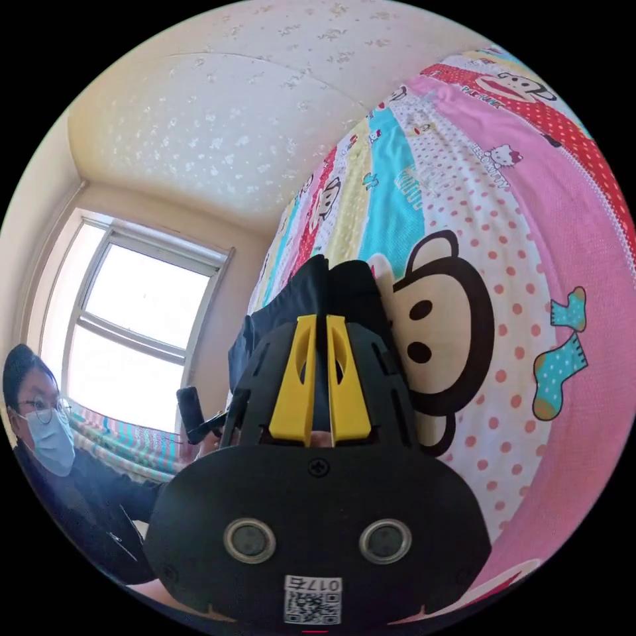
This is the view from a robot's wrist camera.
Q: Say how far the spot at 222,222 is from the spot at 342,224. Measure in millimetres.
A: 1378 mm
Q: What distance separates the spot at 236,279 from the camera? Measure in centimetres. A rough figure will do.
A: 128 cm
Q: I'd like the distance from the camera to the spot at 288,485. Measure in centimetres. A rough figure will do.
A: 4 cm
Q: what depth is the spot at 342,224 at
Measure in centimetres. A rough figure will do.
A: 32 cm
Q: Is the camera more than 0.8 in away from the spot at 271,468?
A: yes
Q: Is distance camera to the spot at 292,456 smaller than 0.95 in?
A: no
